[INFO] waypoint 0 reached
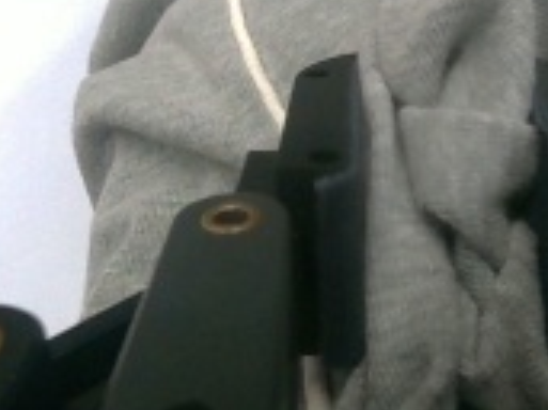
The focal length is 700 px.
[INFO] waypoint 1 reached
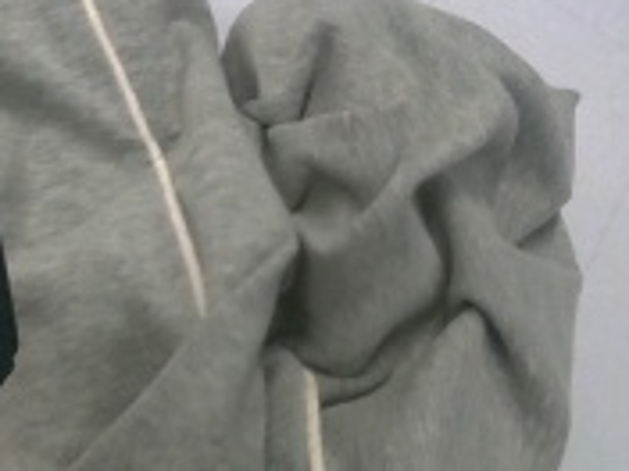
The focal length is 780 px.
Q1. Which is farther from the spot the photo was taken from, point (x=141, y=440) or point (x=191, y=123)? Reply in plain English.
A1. I think point (x=191, y=123).

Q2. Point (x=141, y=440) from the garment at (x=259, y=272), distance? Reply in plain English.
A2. approx 3.6 cm

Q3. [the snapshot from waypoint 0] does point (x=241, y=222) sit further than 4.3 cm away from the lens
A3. yes

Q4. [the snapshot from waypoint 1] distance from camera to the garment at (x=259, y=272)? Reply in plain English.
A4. Depth: 13.8 cm.

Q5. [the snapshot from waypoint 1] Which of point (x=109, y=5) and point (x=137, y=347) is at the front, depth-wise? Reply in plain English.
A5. Point (x=137, y=347) is in front.

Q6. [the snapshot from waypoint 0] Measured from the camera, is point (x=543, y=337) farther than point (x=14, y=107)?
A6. no

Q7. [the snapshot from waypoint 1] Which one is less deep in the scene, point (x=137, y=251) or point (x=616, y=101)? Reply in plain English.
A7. Point (x=137, y=251) is the nearer one.

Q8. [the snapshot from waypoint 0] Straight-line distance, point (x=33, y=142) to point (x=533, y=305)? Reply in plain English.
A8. ~25.1 cm

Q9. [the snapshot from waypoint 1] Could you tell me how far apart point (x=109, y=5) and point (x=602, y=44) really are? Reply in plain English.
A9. approx 19.7 cm

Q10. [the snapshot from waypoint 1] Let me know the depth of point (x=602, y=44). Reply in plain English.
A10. The camera is 29.3 cm from point (x=602, y=44).

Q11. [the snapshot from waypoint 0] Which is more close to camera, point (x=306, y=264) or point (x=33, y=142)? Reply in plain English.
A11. That's point (x=306, y=264).

